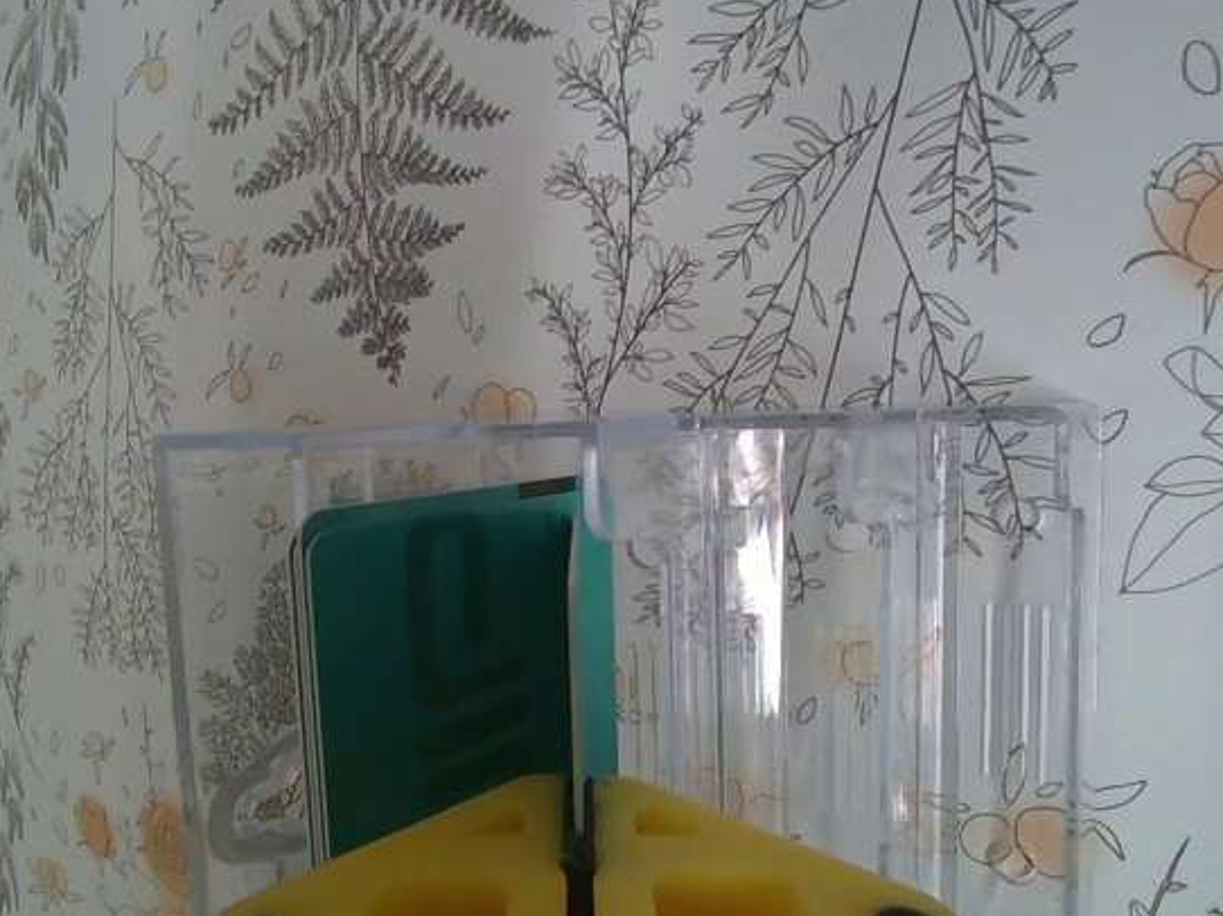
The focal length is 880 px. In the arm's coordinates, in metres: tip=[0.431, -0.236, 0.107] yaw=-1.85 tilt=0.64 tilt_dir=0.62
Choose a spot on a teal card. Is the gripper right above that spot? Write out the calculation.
Teal card: pixel (432, 677)
Going straight down, the gripper lands at: (805, 646)
Gap right in the picture ≈ -0.021 m
Gap up in the picture ≈ 0.013 m, ignoring height (the point only appears below the landing spot because of the viewpoint)
Picture right, in the arm's axes = (cos(yaw), sin(yaw)) = (cos(-1.85), sin(-1.85)) = (-0.276, -0.961)
Picture up, in the arm's axes = (-sin(yaw), cos(yaw)) = (0.961, -0.276)
Move = gap right × picture right + gap up × picture up = -0.021 × (-0.276, -0.961) + 0.013 × (0.961, -0.276) = (0.018, 0.017) m
New position = tip + move = (0.431, -0.236) + (0.018, 0.017) = (0.449, -0.219) m
Distance to move = √(0.018² + 0.017²) = 0.025 m
Lined up (within 0.02 m)? 0.025 ≥ 0.02, so no
